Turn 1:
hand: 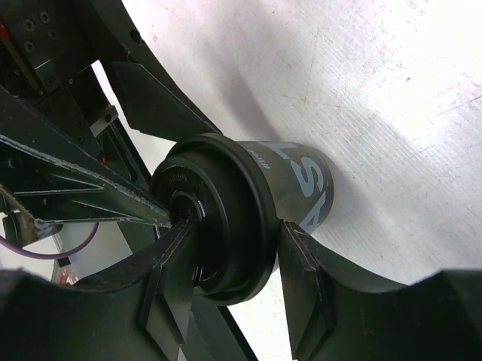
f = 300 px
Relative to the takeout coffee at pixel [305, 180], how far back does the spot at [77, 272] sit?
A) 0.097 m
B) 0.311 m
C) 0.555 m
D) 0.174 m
C) 0.555 m
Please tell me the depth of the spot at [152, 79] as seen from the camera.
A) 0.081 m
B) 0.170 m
B) 0.170 m
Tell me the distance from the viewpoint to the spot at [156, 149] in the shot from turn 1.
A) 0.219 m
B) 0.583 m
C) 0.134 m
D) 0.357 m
D) 0.357 m
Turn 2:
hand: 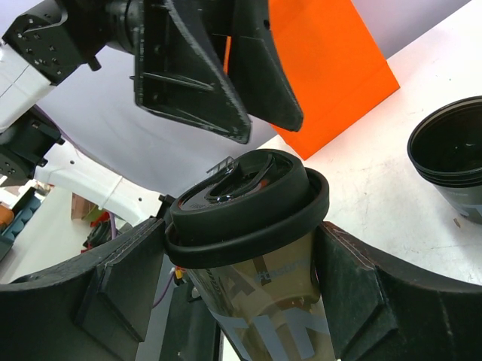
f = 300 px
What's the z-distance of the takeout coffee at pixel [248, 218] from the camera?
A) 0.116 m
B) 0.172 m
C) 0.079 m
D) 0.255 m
A) 0.116 m
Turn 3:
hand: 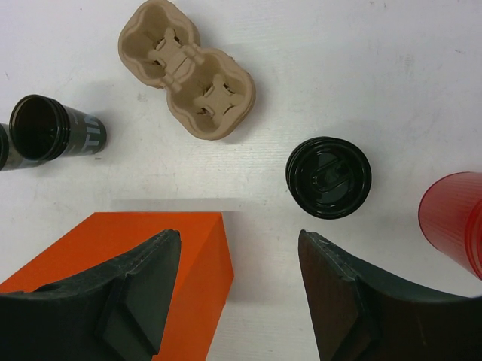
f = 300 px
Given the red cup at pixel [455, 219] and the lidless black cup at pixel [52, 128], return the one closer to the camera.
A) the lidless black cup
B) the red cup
B) the red cup
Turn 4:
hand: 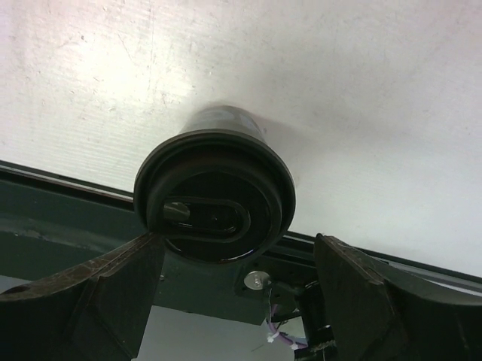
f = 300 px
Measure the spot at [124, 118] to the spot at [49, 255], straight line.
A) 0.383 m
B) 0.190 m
B) 0.190 m
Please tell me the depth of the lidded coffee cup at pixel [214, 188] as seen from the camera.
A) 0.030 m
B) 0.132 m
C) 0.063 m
B) 0.132 m
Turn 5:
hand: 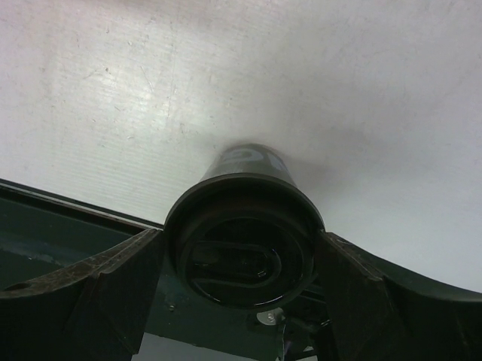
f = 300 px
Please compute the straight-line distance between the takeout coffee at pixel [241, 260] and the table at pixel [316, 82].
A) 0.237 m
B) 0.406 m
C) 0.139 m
C) 0.139 m
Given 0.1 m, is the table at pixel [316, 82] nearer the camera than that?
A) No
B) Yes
A) No
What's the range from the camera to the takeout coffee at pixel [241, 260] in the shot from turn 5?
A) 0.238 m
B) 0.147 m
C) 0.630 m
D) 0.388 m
B) 0.147 m
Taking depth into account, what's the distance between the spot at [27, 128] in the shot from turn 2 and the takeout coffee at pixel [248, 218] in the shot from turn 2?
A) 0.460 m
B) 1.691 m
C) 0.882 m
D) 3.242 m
A) 0.460 m
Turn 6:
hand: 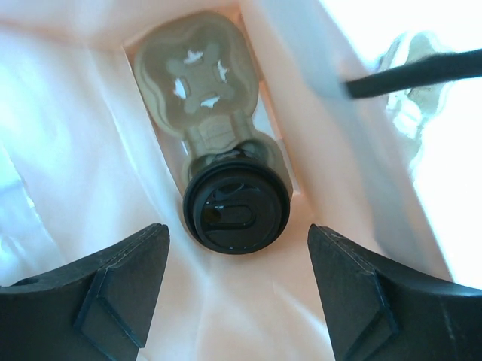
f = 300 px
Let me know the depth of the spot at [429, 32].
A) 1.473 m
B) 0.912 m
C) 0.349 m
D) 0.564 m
C) 0.349 m
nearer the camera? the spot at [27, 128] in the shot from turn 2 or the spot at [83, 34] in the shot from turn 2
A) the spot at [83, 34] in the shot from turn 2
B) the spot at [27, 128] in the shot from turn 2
A) the spot at [83, 34] in the shot from turn 2
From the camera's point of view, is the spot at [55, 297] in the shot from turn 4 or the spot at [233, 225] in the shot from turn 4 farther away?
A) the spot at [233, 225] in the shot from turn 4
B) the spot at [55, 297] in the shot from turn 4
A) the spot at [233, 225] in the shot from turn 4
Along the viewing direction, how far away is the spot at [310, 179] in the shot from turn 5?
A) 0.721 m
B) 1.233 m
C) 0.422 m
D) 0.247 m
D) 0.247 m
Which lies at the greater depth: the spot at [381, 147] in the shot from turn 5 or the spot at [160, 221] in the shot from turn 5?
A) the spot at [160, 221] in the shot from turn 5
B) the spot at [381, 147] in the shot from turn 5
A) the spot at [160, 221] in the shot from turn 5
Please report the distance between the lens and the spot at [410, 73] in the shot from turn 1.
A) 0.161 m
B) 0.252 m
A) 0.161 m
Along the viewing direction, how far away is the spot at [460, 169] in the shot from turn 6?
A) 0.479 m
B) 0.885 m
A) 0.479 m
